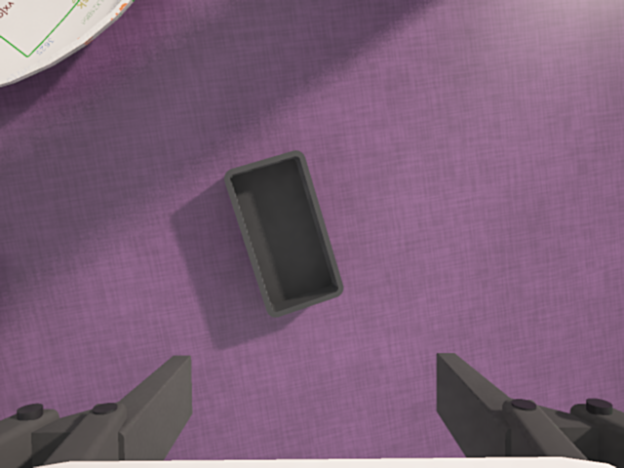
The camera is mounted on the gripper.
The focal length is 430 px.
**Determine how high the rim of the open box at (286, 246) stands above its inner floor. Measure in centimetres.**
1.7

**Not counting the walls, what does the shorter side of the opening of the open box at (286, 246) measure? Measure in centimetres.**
3.6

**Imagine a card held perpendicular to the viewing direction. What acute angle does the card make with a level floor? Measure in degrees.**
10

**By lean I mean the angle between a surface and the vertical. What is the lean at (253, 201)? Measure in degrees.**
90

